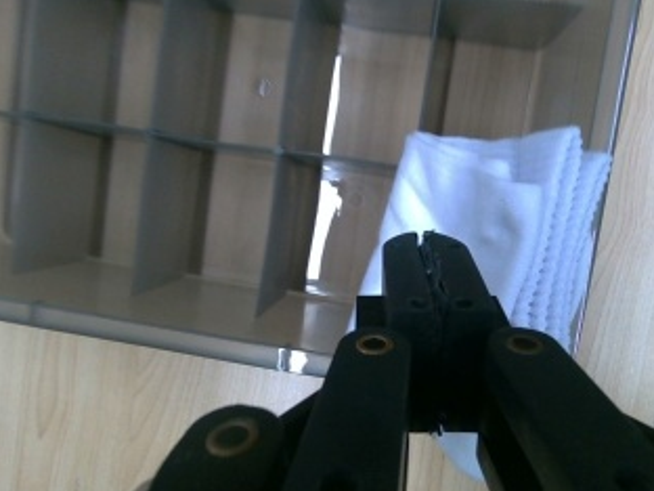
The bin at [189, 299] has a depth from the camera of 218 mm.
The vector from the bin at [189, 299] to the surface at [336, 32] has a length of 151 mm.
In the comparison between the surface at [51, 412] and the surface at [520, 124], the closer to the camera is the surface at [520, 124].
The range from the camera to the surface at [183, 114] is 227 mm.
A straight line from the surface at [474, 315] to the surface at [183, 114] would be 194 mm long.
